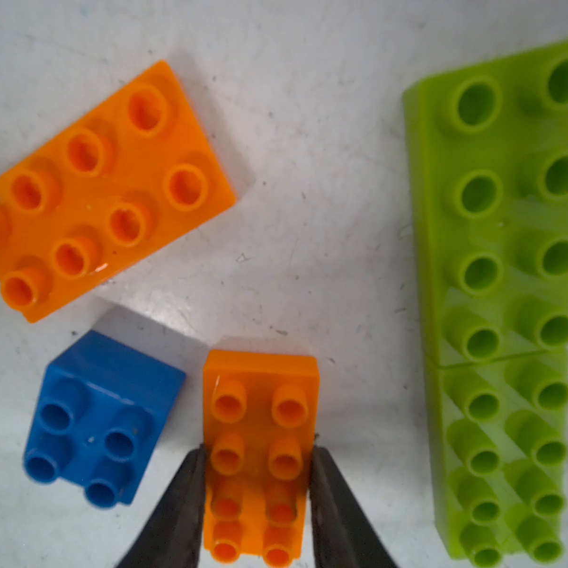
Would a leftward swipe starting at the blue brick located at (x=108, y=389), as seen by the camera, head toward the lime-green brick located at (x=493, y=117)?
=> No
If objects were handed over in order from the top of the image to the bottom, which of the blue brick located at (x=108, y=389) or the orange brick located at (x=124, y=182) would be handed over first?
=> The orange brick
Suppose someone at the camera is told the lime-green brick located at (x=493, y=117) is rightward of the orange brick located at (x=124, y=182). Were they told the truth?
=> Yes
